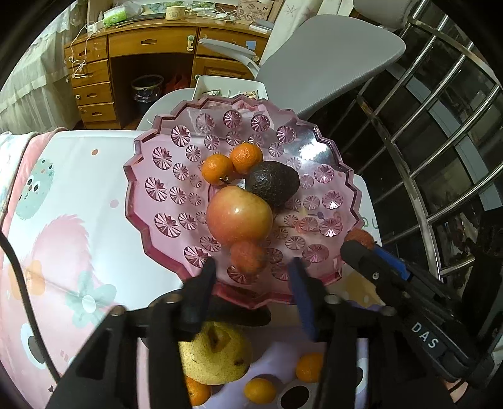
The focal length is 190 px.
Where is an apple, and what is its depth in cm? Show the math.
Position in the image: (239, 214)
Edges: (208, 206), (269, 233)
Size in pixels = √((269 − 208)² + (233 − 206)²) = 67 px
True size ≈ 6.4 cm
Distance = focal length × true size ÷ size in pixels = 190 × 6.4 ÷ 67 = 18.1 cm
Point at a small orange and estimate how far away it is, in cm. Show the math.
Position in the image: (248, 256)
Edges: (230, 258), (267, 258)
Size in pixels = 267 − 230 = 37 px
True size ≈ 3.2 cm
Distance = focal length × true size ÷ size in pixels = 190 × 3.2 ÷ 37 = 16.4 cm
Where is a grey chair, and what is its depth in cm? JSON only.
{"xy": [330, 60], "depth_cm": 30.3}
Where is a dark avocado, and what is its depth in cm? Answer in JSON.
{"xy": [273, 182], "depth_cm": 21.5}
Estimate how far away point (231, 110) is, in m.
0.256
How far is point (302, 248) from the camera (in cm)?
21.1
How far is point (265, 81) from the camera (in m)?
0.576
